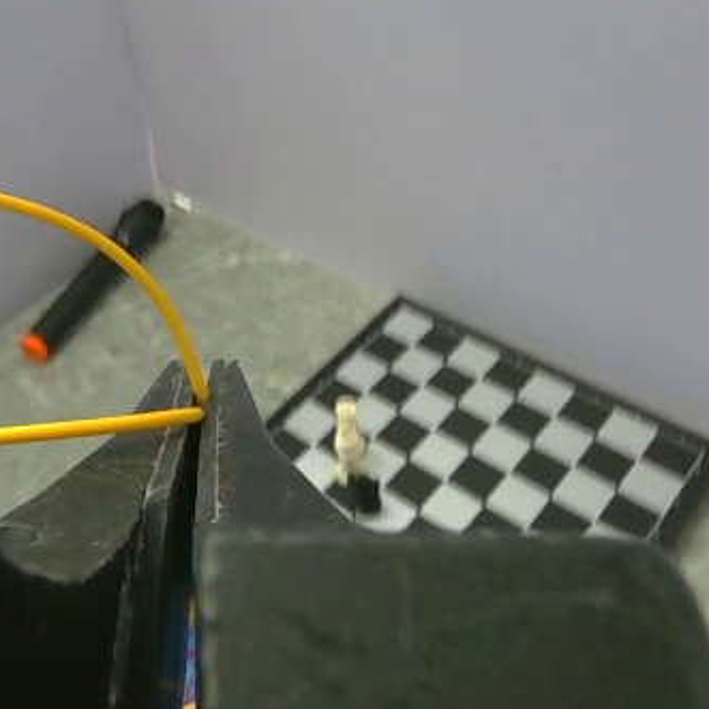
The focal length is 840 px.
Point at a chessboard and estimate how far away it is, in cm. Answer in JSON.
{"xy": [491, 438], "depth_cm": 69.5}
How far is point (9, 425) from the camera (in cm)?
82.0
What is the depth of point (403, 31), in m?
0.672
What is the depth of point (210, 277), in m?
0.936
